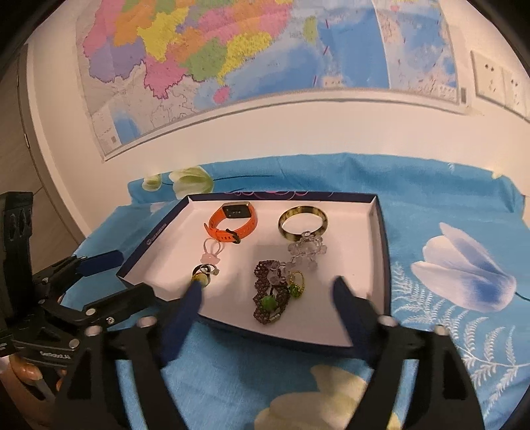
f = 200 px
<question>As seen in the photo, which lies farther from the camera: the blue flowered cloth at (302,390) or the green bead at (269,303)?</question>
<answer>the green bead</answer>
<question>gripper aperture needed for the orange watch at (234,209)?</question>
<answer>7 cm</answer>
